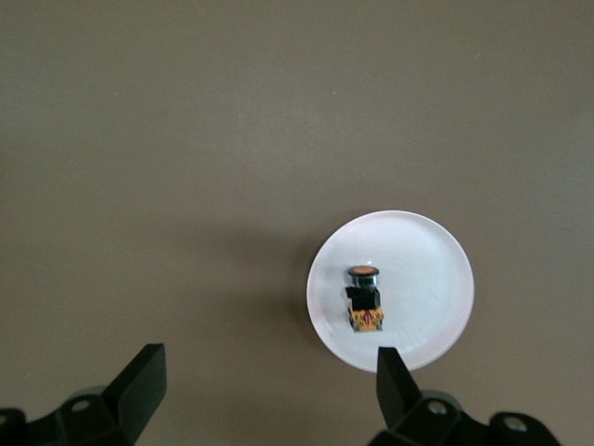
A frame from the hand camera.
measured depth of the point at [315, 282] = 405 mm.
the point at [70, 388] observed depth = 436 mm.
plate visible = Yes.
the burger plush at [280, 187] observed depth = Burger plush not visible.
